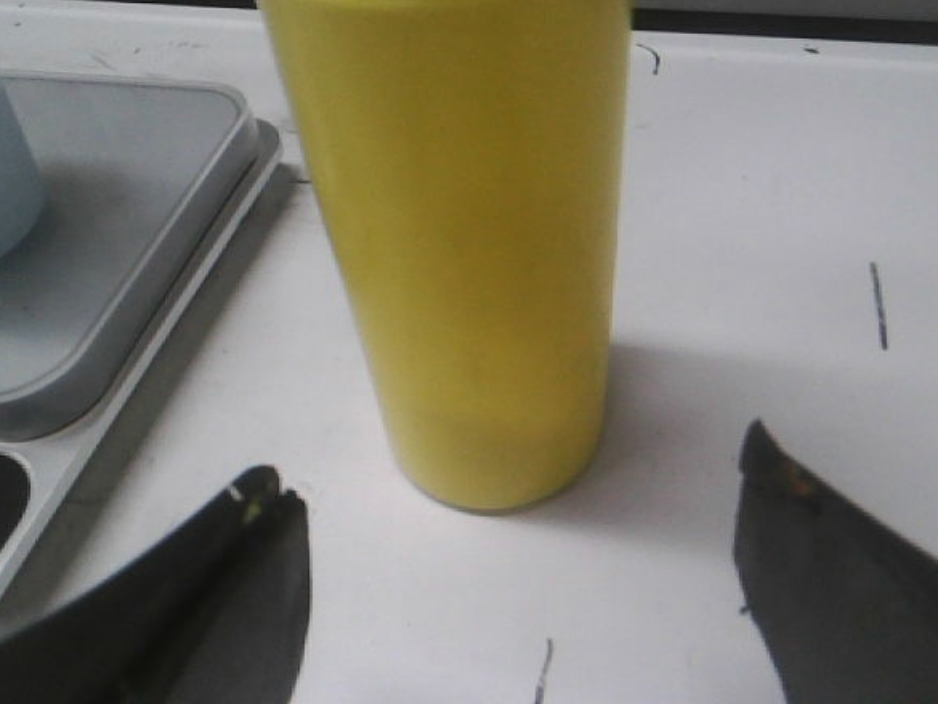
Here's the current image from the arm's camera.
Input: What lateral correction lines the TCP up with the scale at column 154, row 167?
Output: 11.8 cm left
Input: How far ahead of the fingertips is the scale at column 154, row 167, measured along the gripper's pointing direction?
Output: about 16.1 cm
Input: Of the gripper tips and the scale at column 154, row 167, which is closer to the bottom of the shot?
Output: the gripper tips
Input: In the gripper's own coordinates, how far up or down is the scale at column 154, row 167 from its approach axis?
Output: 2.0 cm up
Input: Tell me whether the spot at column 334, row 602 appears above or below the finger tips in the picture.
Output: below
